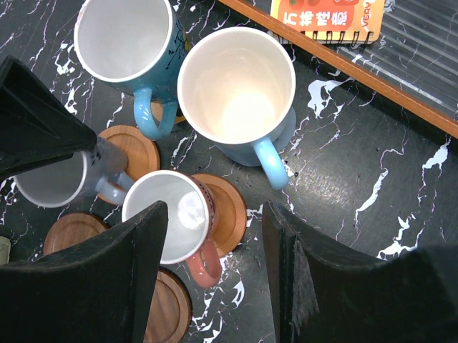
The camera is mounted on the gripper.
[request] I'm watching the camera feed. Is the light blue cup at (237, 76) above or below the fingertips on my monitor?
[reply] In the picture, the light blue cup at (237, 76) is above the fingertips.
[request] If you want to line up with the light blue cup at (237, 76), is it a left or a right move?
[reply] I'd say right.
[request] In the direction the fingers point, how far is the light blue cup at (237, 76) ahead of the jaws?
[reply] Something like 10.7 cm.
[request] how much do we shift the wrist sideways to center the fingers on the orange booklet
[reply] My estimate is 10.5 cm right.
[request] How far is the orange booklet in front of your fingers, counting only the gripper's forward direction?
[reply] 20.6 cm in the pointing direction.
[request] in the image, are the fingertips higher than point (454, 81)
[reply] No.
